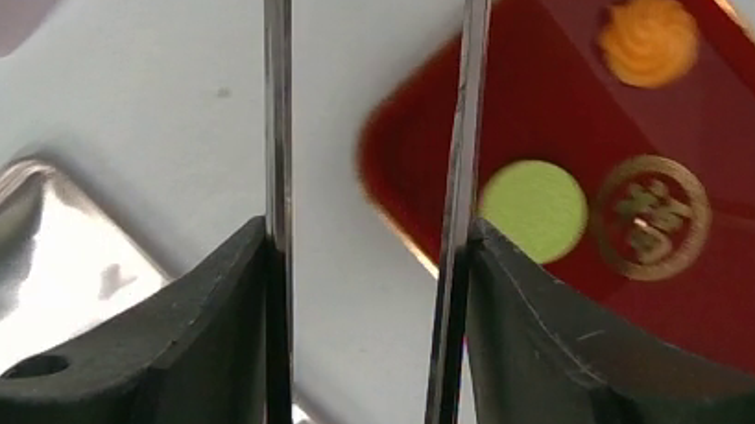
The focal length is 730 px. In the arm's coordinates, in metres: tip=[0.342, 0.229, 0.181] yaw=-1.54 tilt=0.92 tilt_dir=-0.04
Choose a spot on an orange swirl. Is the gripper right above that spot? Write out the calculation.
Orange swirl: at (648, 41)
Spot straight below the gripper: (339, 200)
Error right in the picture ≈ 0.130 m
Error up in the picture ≈ 0.067 m
Picture right, in the arm's axes = (cos(yaw), sin(yaw)) = (cos(-1.54), sin(-1.54)) = (0.031, -1.000)
Picture up, in the arm's axes = (-sin(yaw), cos(yaw)) = (1.000, 0.031)
Move = error right · picture right + error up · picture up = 0.130 · (0.031, -1.000) + 0.067 · (1.000, 0.031) = (0.071, -0.128) m
New position = tip + move = (0.342, 0.229) + (0.071, -0.128) = (0.413, 0.101) m
Distance to move = √(0.071² + (-0.128)²) = 0.146 m
Lined up (within 0.02 m)? 0.146 ≥ 0.02, so no
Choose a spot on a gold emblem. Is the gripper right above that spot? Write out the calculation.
Gold emblem: at (654, 216)
Spot straight below the gripper: (339, 200)
Error right in the picture ≈ 0.140 m
Error up in the picture ≈ -0.008 m
Picture right, in the arm's axes = (cos(yaw), sin(yaw)) = (cos(-1.54), sin(-1.54)) = (0.031, -1.000)
Picture up, in the arm's axes = (-sin(yaw), cos(yaw)) = (1.000, 0.031)
Move = error right · picture right + error up · picture up = 0.140 · (0.031, -1.000) + (-0.008) · (1.000, 0.031) = (-0.004, -0.140) m
New position = tip + move = (0.342, 0.229) + (-0.004, -0.140) = (0.338, 0.089) m
Distance to move = √((-0.004)² + (-0.140)²) = 0.140 m
Lined up (within 0.02 m)? 0.140 ≥ 0.02, so no
